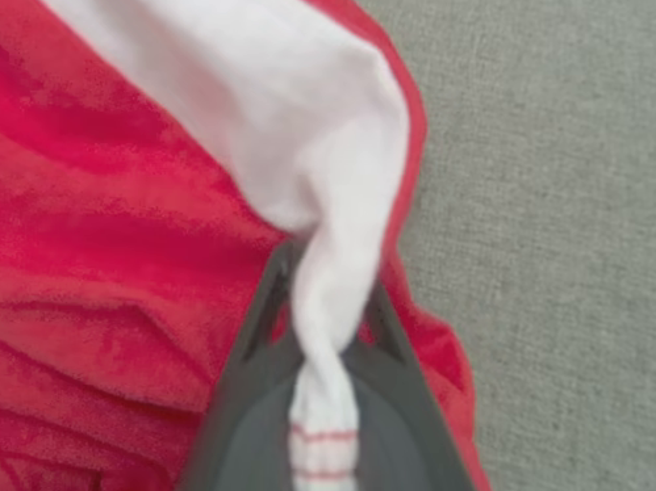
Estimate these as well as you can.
closer to camera (pixel column 87, row 84 vs pixel column 635, row 138): pixel column 87, row 84
pixel column 634, row 275 depth value: 16.3 cm
pixel column 619, row 80 distance from lens: 20.4 cm
farther of pixel column 635, row 233 and pixel column 23, row 200: pixel column 635, row 233
pixel column 518, row 202 z-depth: 17.4 cm
distance between pixel column 635, row 138 and pixel column 87, row 84: 15.4 cm
